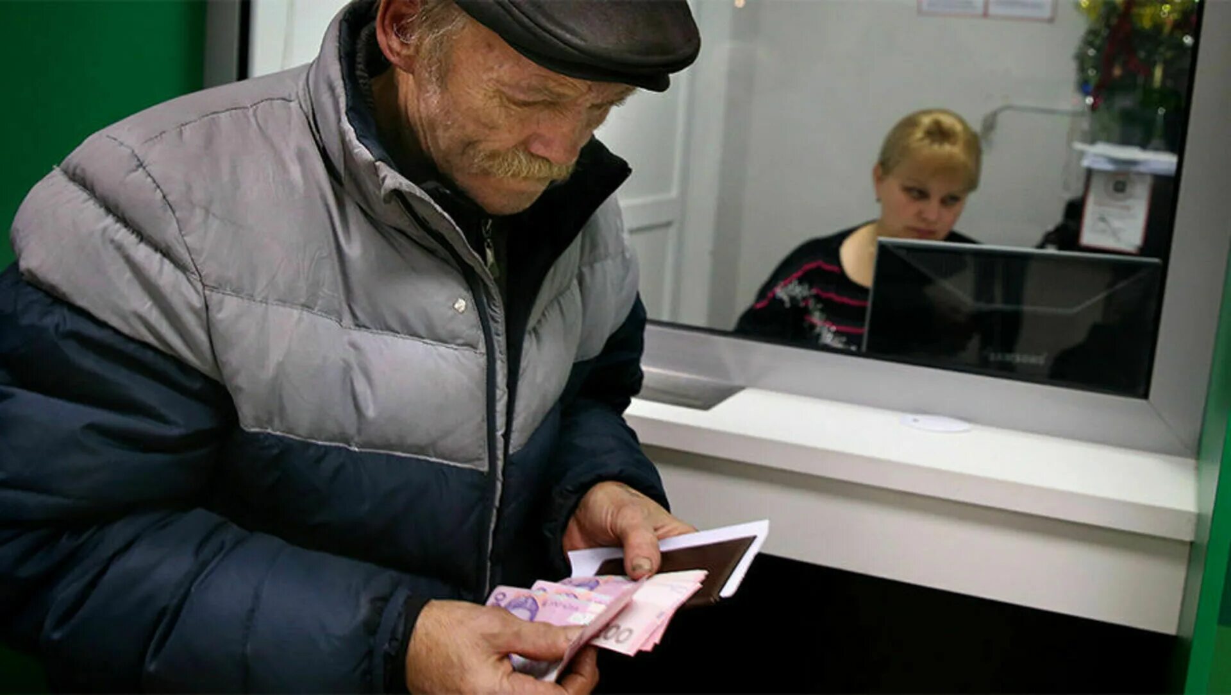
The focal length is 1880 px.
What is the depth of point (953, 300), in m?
2.788
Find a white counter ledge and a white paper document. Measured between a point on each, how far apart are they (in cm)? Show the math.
White counter ledge: pixel (936, 503), depth ≈ 247.4 cm
White paper document: pixel (685, 541), depth ≈ 206.9 cm
Gap across the image ≈ 34.5 cm
Depth gap = 247.4 − 206.9 = 40.5 cm
Total distance = √(gap across the image² + depth gap²) = √(34.5² + 40.5²) = 53.2 cm
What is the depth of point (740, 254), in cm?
300.4
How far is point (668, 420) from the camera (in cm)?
259.1
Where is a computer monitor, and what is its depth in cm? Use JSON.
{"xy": [1015, 313], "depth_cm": 275.1}
